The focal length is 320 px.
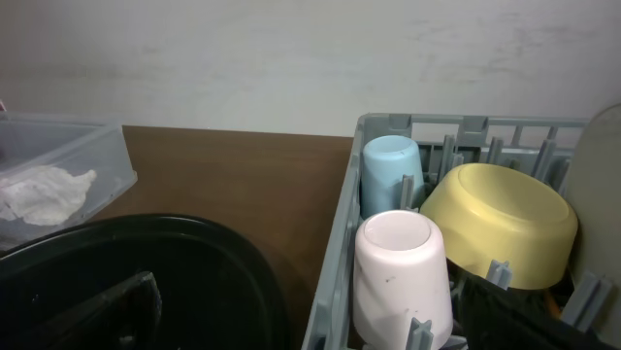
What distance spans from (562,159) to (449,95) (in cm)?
21.8

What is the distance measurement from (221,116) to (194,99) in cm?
6.9

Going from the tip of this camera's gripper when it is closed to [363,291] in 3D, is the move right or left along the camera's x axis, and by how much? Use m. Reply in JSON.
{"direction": "right", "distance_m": 0.038}

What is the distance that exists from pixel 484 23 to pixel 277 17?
0.340 m

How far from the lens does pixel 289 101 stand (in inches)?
24.80

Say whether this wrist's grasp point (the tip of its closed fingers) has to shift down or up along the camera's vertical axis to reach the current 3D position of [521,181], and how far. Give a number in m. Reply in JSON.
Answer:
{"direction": "up", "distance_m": 0.029}

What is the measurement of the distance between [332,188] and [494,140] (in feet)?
0.725

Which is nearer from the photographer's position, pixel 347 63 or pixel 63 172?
pixel 63 172

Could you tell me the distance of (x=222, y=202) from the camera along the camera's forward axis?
1.480 feet

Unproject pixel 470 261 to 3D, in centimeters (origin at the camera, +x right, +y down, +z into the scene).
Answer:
(12.5, 6.7, 24.1)

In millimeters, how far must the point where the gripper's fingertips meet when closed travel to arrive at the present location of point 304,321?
207

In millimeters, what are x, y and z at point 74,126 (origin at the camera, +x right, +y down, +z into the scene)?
(-373, -76, 498)

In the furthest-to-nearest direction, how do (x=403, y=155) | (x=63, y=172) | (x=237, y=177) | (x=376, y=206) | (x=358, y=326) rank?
1. (x=237, y=177)
2. (x=63, y=172)
3. (x=376, y=206)
4. (x=403, y=155)
5. (x=358, y=326)

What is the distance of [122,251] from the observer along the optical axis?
365 mm

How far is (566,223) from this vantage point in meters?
0.226

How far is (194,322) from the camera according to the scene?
27.8cm

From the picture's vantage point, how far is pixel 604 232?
20.0cm

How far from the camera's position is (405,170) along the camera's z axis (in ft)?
1.037

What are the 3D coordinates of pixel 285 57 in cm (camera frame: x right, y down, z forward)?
(-4.1, -21.8, 59.0)

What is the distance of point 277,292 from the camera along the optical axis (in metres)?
0.289

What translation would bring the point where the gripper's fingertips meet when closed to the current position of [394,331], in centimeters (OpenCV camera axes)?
(5.8, 7.0, 11.5)

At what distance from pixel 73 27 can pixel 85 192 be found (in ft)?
1.535

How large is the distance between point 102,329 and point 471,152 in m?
0.460

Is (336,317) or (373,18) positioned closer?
(336,317)

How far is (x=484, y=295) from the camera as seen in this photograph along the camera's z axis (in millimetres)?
82

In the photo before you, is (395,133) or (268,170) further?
(268,170)

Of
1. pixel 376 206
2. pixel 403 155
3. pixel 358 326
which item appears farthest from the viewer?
pixel 376 206
